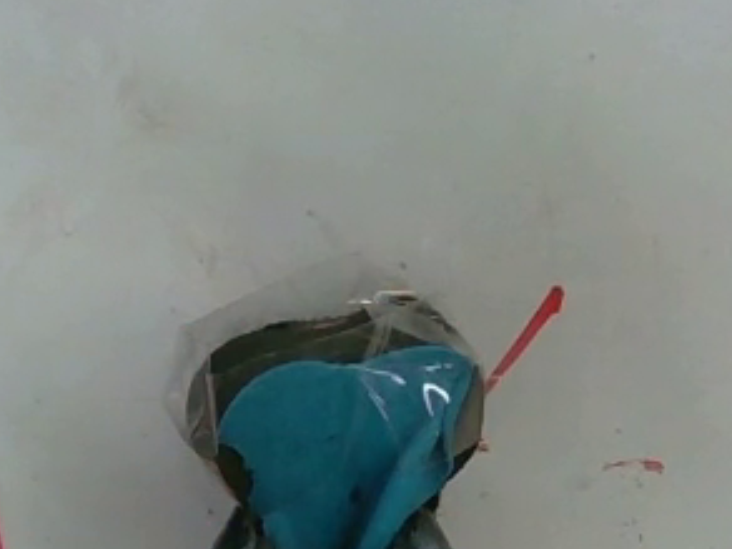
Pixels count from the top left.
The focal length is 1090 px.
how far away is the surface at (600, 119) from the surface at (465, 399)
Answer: 5.2 centimetres
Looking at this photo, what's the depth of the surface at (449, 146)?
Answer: 16.0 centimetres
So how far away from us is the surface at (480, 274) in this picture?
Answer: 16.4 centimetres
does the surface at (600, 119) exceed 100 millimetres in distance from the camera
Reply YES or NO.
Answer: YES
